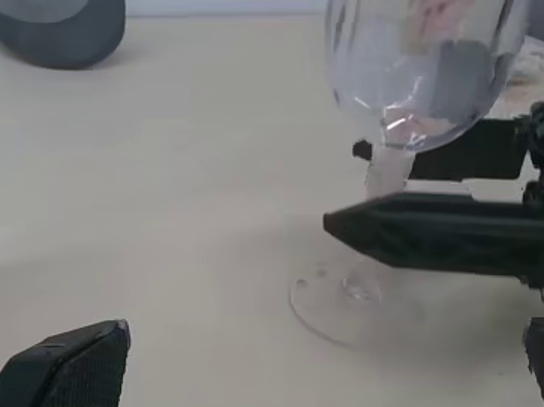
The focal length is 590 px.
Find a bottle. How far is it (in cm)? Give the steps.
Location: (427, 9)
Edges: (327, 39), (522, 39)
Apparent span = 522 - 327 = 195 px
Real span ≈ 6.6 cm
Depth = focal length * real span / apparent span = 590 * 6.6 / 195 = 20.0 cm
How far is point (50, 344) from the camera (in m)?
0.09
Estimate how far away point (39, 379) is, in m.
0.07
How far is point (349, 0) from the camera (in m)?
0.20
